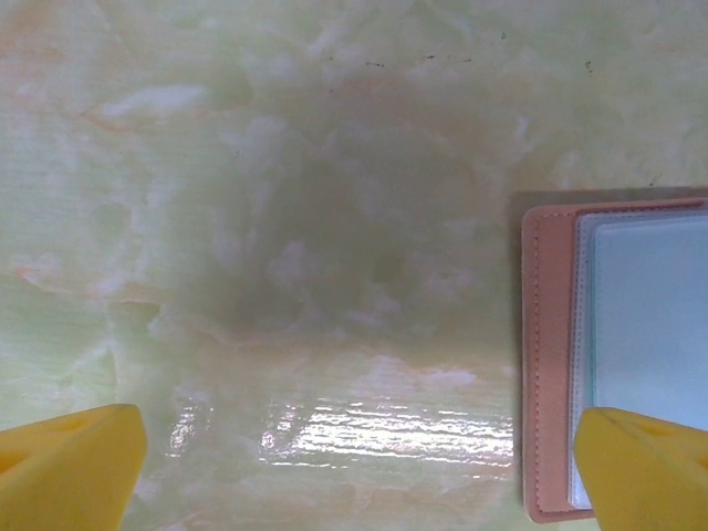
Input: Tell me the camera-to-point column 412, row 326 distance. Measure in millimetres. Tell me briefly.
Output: The depth is 140 mm.
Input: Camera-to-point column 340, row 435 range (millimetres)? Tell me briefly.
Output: Roughly 142 mm from the viewpoint.
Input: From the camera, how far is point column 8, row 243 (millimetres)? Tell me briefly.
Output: Roughly 129 mm from the viewpoint.
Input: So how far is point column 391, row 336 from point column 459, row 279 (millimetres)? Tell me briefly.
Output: Straight line: 29 mm.
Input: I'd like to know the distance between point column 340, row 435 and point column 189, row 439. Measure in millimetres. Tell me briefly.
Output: Roughly 48 mm.
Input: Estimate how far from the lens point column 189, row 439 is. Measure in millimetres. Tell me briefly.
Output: Depth: 139 mm.
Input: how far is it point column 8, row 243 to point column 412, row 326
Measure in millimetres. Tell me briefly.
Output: Best guess: 126 mm.
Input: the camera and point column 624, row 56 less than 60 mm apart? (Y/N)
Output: N.
